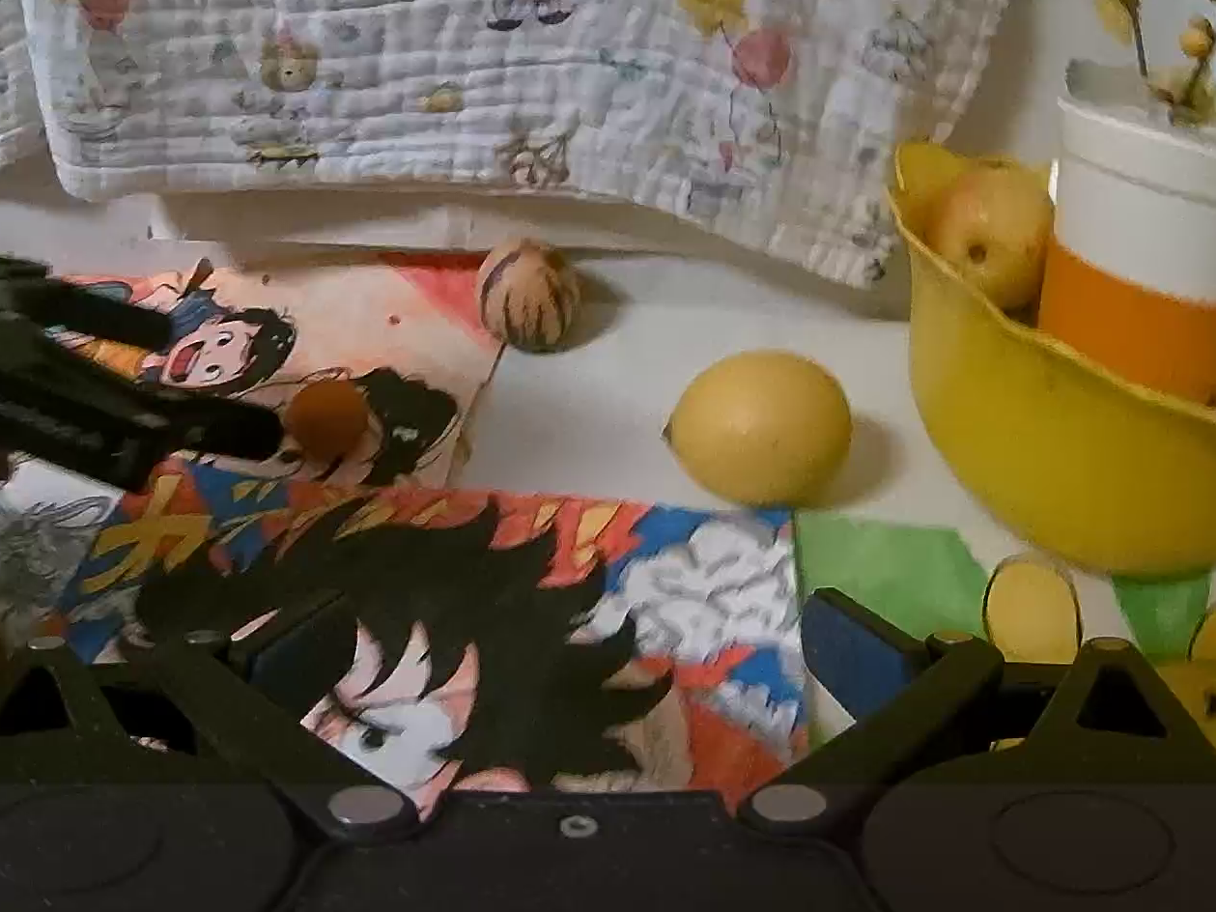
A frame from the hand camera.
Does the yellow lemon @ [761, 425] measure less than 1.2 inches from side to side? Answer in JSON.
=> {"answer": false}
Does the striped fruit @ [524, 290] measure less than 3.4 inches from side to side? Answer in JSON.
=> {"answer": true}
the depth at the striped fruit @ [524, 290]? Use inches. Answer in JSON.
=> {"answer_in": 12.7}
Tell me the distance between the camera and the yellow lemon @ [761, 425]. Use inches. Answer in JSON.
=> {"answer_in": 9.1}
